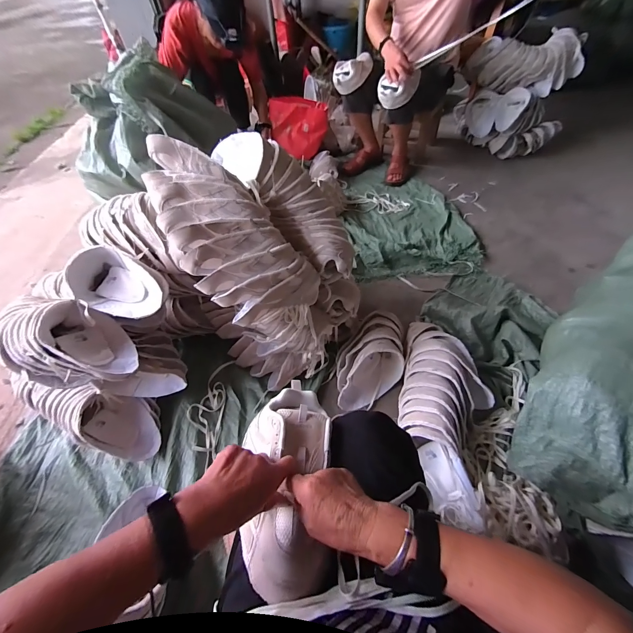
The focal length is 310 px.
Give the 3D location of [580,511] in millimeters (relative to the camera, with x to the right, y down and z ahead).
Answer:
(481, 355, 566)

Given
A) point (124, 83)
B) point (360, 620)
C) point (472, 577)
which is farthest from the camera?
point (124, 83)

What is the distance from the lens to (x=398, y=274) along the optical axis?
125.2 cm

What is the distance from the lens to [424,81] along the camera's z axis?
1493mm

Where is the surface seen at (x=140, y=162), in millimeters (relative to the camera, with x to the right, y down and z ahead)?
(-623, -545, 1100)

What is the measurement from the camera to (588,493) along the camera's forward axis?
1.859 feet

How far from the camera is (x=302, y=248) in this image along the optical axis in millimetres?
778

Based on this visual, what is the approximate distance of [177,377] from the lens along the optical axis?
34.12 inches

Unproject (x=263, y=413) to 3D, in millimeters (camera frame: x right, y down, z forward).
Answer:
(-81, 147, 471)

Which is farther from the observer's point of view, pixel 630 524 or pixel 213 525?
pixel 630 524

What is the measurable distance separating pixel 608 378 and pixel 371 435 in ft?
1.62

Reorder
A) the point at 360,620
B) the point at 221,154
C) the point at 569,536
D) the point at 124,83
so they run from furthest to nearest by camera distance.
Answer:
the point at 124,83, the point at 221,154, the point at 569,536, the point at 360,620

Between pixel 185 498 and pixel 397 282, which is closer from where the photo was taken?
pixel 185 498

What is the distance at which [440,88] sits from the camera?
153.5 centimetres

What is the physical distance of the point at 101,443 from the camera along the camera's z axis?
81.5 centimetres

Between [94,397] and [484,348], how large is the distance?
1.15m

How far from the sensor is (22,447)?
2.849 feet

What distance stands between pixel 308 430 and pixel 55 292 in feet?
2.57

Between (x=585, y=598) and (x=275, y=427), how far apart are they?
345mm

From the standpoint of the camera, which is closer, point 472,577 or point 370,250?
point 472,577

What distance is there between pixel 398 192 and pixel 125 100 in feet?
4.00

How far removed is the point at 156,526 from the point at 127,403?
2.347 ft

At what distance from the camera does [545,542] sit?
0.63 m
